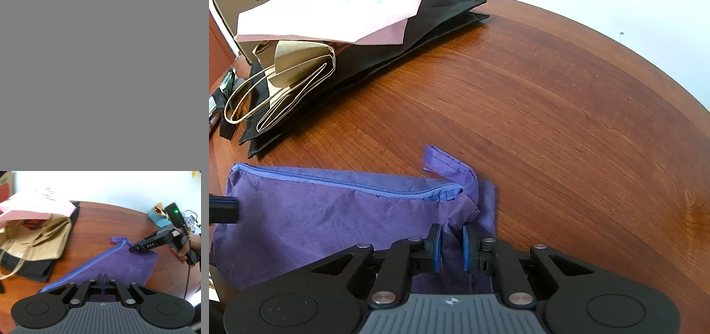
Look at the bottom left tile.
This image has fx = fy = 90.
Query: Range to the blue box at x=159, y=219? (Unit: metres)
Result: 0.537 metres
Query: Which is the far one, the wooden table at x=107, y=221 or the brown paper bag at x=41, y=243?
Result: the wooden table
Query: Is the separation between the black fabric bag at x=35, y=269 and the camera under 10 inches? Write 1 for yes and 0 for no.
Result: 1
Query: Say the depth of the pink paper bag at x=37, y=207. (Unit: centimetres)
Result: 15.9 centimetres
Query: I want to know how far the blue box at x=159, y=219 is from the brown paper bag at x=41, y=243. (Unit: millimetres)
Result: 664 millimetres
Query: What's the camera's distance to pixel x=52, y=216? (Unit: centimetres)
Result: 17.0 centimetres
